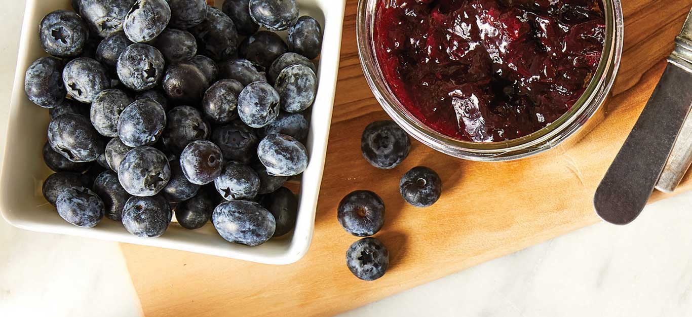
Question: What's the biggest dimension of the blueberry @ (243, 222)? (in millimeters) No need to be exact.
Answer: That's around 18 mm.

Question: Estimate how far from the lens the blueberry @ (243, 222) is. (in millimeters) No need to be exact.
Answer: Looks like 255 mm.

